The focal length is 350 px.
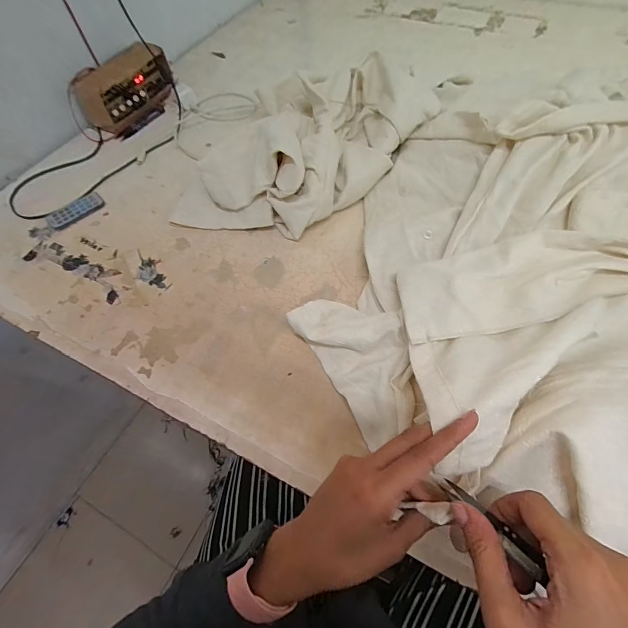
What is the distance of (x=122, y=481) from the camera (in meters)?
1.05

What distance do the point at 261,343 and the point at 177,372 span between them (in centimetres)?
10.4

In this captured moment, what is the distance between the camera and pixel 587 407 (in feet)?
0.82

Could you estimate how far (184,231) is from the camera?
20.76 inches

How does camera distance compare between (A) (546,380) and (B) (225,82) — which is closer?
(A) (546,380)

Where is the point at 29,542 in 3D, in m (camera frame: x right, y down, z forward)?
(-0.765, 0.614, 0.939)

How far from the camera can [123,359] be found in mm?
428

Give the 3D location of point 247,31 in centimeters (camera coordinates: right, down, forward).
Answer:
(-16.3, -69.5, 86.0)

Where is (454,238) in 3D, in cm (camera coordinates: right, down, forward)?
(16.2, -8.8, 40.4)

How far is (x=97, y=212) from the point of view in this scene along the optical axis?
1.843 feet

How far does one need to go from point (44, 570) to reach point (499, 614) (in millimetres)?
1242

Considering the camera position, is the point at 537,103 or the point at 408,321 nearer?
the point at 408,321

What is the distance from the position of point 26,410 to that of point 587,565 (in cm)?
104.7

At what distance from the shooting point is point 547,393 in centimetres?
28.0

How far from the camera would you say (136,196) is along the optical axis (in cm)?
57.2

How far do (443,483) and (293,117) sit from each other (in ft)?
1.64

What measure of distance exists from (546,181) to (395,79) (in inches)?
10.32

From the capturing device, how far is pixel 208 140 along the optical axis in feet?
2.08

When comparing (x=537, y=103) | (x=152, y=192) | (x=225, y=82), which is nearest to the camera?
(x=537, y=103)

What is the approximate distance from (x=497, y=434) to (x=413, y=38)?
88.7 cm

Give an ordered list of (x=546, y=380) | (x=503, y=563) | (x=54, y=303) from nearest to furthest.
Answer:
(x=503, y=563)
(x=546, y=380)
(x=54, y=303)

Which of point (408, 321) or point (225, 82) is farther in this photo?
point (225, 82)

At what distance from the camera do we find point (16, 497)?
34.44 inches
